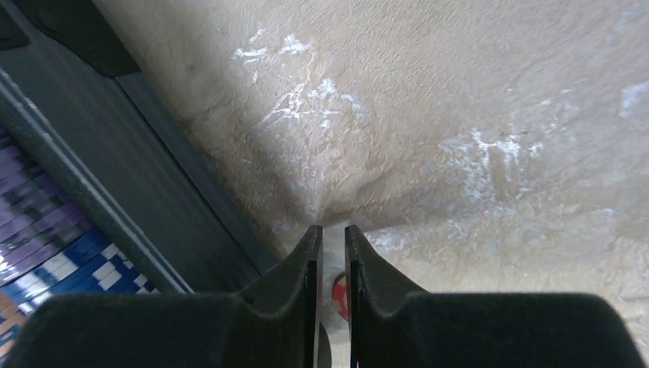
I'd like the distance from the camera to the spot at pixel [590, 262]. No need to be exact. Don't use digits.
Answer:
one hundred thirty-seven millimetres
I'd like the distance from the camera to the spot at pixel [640, 305]. No need to be exact. Don't use digits.
Answer:
one hundred forty-two millimetres
I'd like the distance from the camera to the spot at pixel [279, 254]. No need to be exact. Don't use digits.
Answer:
one hundred seventy millimetres
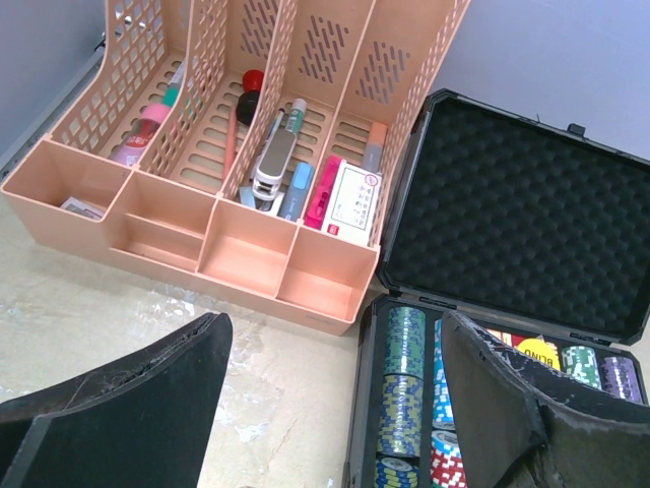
I'd like the distance from the camera to the spot at pixel [585, 33]. No need to be exact. Don't use digits.
Answer:
four hundred ninety-one millimetres
I'd like the distance from the camera to the spot at pixel [503, 192]. No need to be exact. Don't use digits.
Answer:
four hundred sixty-three millimetres
I'd like the distance from the camera to the spot at pixel [133, 418]. No need to be exact. Don't use digits.
Answer:
eighty-six millimetres
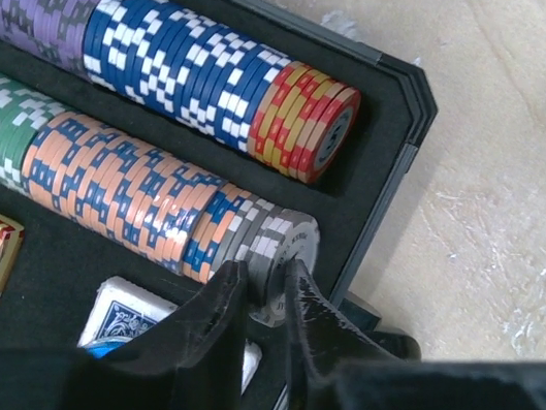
I'd like the distance from the camera to the spot at pixel [402, 120]. No need to be exact. Don't use digits.
Answer:
one hundred sixty-one millimetres
I'd like the distance from the camera to the spot at pixel [49, 105]. No need to be exact. Don't use digits.
Answer:
one hundred sixty-nine millimetres
I'd like the distance from the camera to the spot at pixel [216, 373]. No need to be exact. Don't use digits.
Answer:
eighty-one millimetres
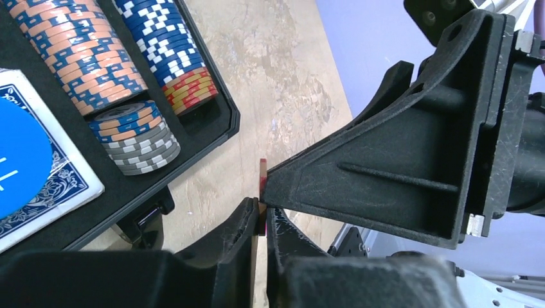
I'd like the distance from the camera to the spot at pixel [455, 167]. No need to be exact. Don't use digits.
Answer:
one hundred thirteen millimetres
I'd like the distance from the camera to the spot at pixel [144, 219]. No need to be exact. Don't use digits.
Answer:
one hundred sixty-six millimetres
I'd like the distance from the camera to the spot at pixel [233, 47]. No need to be exact. Don't use digits.
Answer:
three hundred fifteen millimetres
